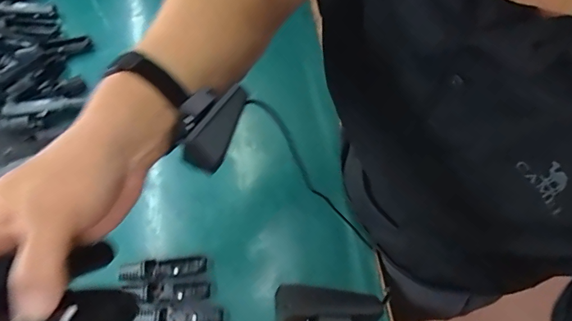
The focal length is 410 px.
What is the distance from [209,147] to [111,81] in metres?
0.080

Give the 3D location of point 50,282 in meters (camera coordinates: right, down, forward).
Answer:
(-0.125, 0.065, 0.220)

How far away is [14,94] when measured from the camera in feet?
2.141

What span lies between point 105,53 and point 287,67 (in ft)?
1.149

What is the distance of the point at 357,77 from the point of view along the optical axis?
37.4 cm

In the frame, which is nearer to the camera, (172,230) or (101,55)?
(172,230)

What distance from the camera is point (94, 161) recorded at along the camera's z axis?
0.245 metres

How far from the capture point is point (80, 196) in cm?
23.5

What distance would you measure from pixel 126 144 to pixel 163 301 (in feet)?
1.238

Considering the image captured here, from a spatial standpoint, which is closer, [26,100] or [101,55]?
[26,100]

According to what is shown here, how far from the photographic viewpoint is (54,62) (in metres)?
0.727

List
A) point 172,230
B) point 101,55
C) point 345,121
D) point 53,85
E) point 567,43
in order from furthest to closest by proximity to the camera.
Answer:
1. point 101,55
2. point 53,85
3. point 172,230
4. point 345,121
5. point 567,43

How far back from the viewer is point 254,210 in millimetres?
673

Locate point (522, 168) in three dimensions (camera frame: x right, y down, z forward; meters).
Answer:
(0.141, 0.005, 0.248)

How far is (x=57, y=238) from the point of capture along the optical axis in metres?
0.221

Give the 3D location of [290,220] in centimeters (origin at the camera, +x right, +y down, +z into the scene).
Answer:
(0.7, 9.9, 68.6)

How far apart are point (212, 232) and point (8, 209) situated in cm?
42.2

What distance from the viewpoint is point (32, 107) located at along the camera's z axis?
26.04 inches

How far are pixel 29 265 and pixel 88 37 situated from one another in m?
0.654

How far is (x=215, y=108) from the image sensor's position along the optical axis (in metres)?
0.302

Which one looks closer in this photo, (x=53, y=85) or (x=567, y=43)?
(x=567, y=43)

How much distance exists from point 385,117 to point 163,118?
186mm

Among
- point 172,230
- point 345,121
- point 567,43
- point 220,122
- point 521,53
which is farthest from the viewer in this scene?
point 172,230
